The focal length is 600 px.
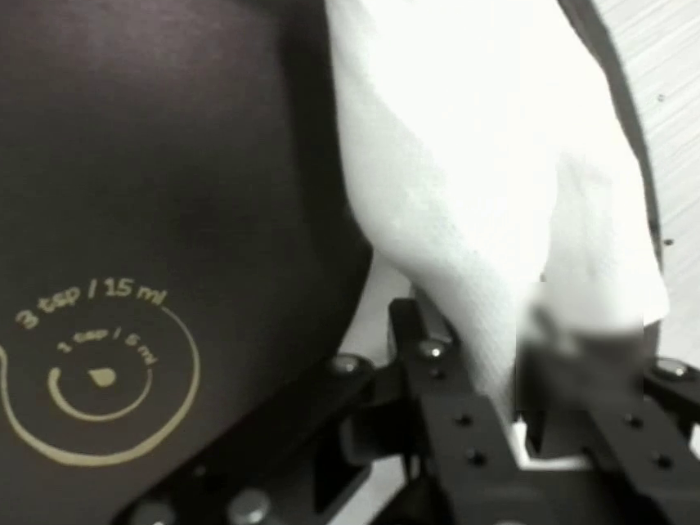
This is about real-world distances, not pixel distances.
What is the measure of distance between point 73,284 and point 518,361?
4.98 inches

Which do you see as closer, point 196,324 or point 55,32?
point 55,32

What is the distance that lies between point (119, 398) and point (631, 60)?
21.1 centimetres

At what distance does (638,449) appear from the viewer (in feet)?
0.303

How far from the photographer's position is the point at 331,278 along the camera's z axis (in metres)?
0.200

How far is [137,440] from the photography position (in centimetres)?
19.3

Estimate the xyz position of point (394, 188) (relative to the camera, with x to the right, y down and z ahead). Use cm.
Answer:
(1.0, -1.7, 13.7)

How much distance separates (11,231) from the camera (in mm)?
167

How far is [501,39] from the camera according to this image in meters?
0.136

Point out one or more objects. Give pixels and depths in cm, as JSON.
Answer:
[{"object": "black pan", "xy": [154, 167], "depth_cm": 17.3}, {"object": "bunched white towel", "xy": [464, 167], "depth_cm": 13.4}]

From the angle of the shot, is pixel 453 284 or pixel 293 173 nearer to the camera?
pixel 453 284

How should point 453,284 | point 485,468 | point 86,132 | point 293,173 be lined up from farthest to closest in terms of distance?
point 293,173 > point 86,132 > point 453,284 > point 485,468

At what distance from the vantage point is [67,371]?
18.2cm

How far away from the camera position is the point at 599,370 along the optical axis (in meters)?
0.126

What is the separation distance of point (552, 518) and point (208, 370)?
0.139 meters

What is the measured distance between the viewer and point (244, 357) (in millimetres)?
198

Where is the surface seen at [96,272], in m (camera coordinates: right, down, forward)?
(-0.074, 0.003, 0.177)

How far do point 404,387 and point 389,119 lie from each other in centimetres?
5.8
